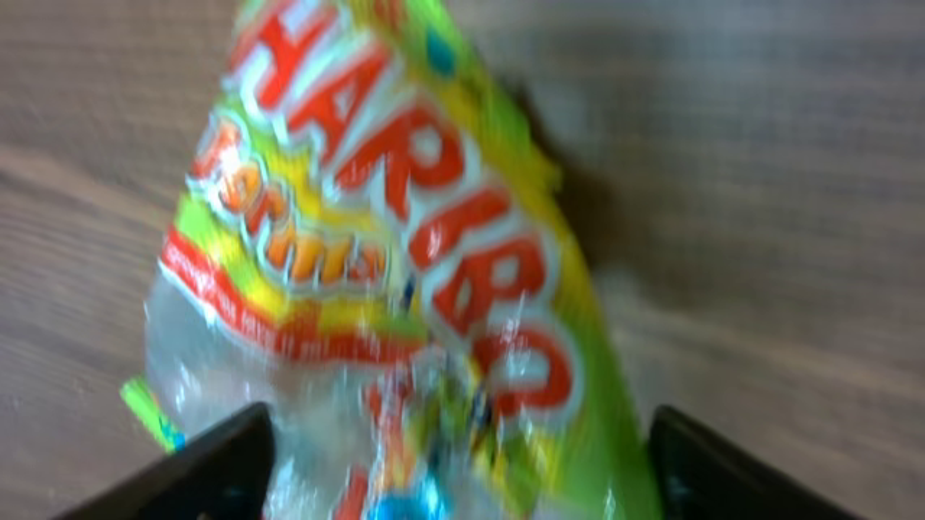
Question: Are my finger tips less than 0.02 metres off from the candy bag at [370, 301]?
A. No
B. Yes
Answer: A

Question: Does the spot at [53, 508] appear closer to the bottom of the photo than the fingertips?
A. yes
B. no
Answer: A

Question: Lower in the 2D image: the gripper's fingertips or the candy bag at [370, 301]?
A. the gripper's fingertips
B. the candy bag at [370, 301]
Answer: A

